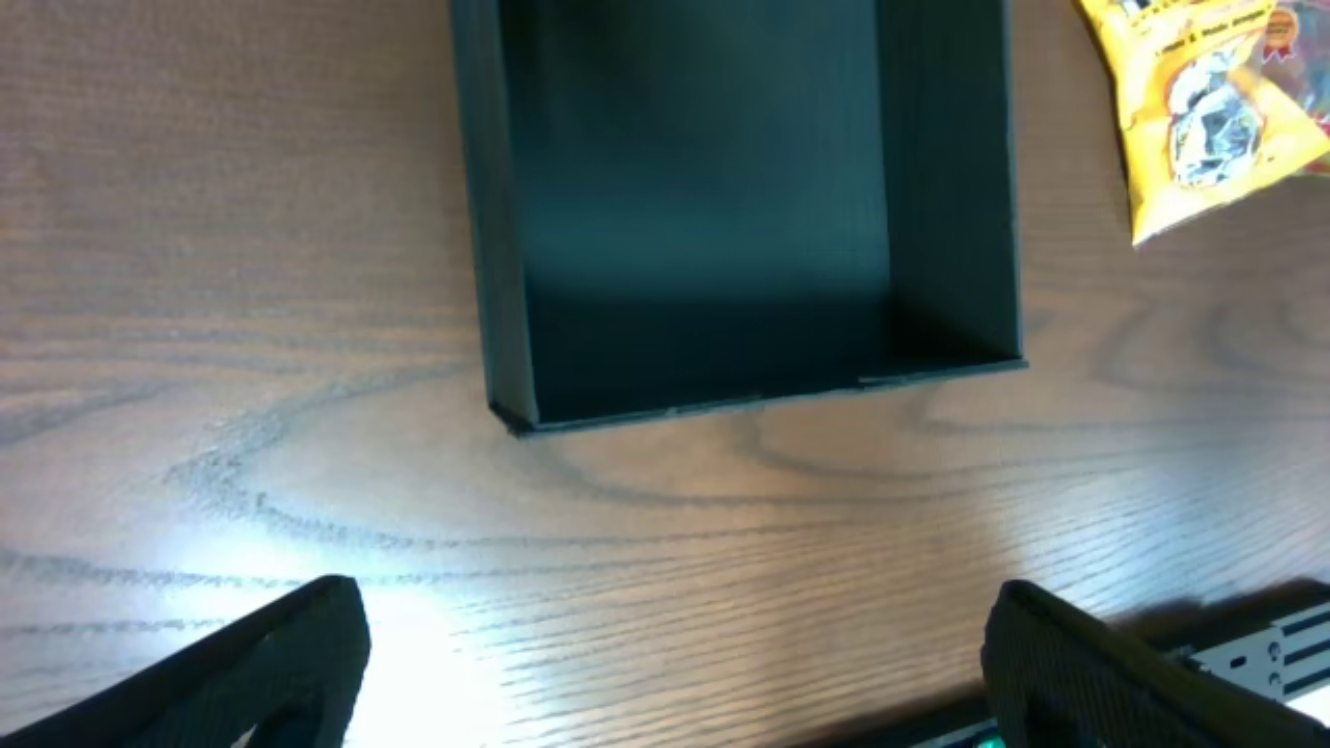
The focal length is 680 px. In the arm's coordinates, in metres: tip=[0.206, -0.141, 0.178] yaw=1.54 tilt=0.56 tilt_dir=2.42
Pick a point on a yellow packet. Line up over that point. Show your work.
Yellow packet: pixel (1220, 136)
Spot straight below the gripper: (490, 442)
Error right in the picture ≈ 0.377 m
Error up in the picture ≈ 0.160 m
Picture right, in the arm's axes = (cos(yaw), sin(yaw)) = (cos(1.54), sin(1.54)) = (0.031, 1.000)
Picture up, in the arm's axes = (-sin(yaw), cos(yaw)) = (-1.000, 0.031)
Move = error right * picture right + error up * picture up = 0.377 * (0.031, 1.000) + 0.160 * (-1.000, 0.031) = (-0.148, 0.382) m
New position = tip + move = (0.206, -0.141) + (-0.148, 0.382) = (0.058, 0.241) m
Length of the move = sqrt((-0.148)^2 + 0.382^2) = 0.410 m
Lined up already (within 0.02 m)? 0.410 >= 0.02, so no
